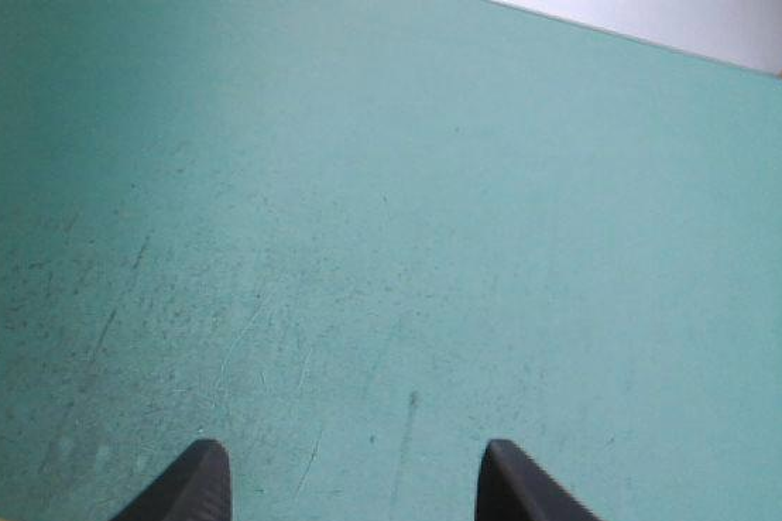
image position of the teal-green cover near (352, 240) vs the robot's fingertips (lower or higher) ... higher
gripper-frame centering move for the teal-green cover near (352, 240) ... 0.4 cm right, then 5.3 cm down
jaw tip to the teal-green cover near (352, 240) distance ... 36.3 cm
